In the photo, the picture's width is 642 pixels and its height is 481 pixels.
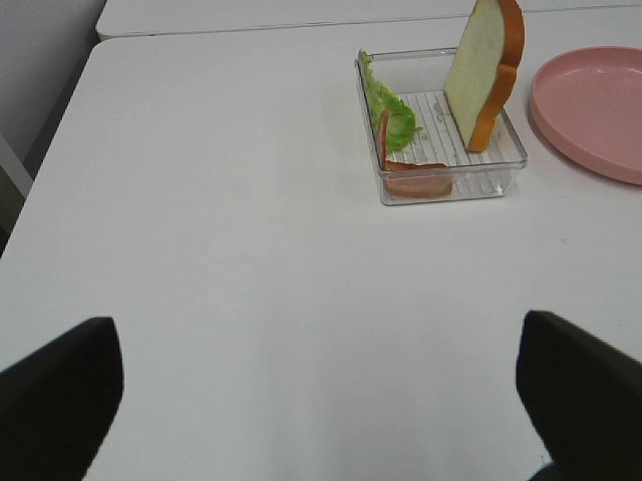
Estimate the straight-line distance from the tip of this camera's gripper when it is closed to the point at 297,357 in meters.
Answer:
0.263

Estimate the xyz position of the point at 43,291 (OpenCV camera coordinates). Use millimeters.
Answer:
(-231, 61, 419)

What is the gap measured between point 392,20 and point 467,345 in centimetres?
48.9

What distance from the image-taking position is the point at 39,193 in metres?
0.494

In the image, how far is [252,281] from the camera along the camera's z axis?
419 millimetres

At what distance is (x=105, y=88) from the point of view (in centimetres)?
60.7

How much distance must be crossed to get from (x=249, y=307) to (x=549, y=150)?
0.344 m

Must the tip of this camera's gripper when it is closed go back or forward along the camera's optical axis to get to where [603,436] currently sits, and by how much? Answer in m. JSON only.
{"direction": "back", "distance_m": 0.030}

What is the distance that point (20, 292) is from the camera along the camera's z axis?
16.51 inches

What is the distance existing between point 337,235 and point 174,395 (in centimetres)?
18.8

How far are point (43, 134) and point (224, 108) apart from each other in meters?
0.233

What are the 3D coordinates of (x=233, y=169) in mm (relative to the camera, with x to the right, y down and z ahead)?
(-88, -50, 508)

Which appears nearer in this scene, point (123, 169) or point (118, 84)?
point (123, 169)

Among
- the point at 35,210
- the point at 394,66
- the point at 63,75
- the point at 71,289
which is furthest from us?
the point at 63,75

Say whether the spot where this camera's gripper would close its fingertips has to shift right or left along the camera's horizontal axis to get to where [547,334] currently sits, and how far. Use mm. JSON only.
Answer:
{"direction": "right", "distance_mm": 49}

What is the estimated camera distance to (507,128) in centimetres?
47.4

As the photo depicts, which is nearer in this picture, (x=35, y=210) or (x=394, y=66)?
(x=35, y=210)

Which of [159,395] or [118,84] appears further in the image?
[118,84]

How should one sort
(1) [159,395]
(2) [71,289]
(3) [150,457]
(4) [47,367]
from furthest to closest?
(2) [71,289], (1) [159,395], (3) [150,457], (4) [47,367]

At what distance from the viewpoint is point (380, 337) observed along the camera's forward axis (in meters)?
0.381

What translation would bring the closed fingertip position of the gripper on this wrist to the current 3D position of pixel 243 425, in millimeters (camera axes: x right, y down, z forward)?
(-52, 110, 221)

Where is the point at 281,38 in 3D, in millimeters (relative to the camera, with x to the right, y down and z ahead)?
(-51, -244, 672)

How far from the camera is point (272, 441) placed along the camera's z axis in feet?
1.095

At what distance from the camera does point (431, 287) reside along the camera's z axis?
0.410m

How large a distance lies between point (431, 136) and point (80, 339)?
477 millimetres

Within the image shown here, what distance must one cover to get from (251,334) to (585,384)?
0.315 metres

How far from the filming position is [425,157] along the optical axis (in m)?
0.513
